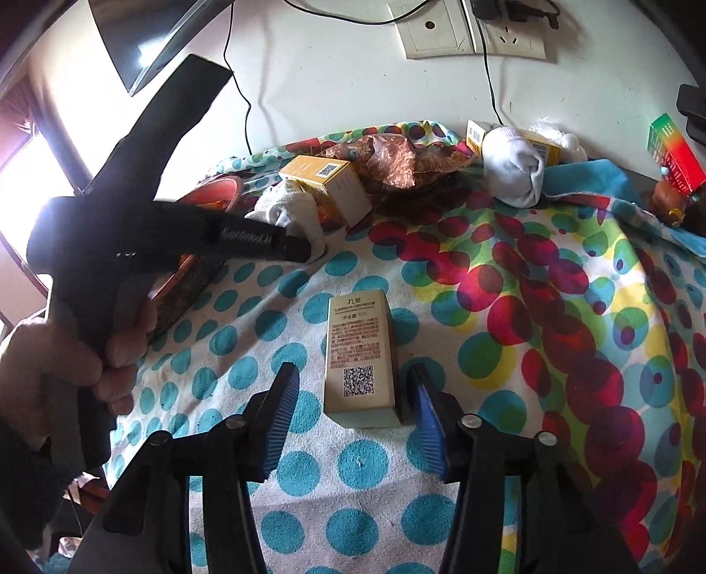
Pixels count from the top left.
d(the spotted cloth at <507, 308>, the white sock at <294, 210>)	14.2 centimeters
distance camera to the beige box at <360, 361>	11.2 centimeters
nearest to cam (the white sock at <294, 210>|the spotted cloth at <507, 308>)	the spotted cloth
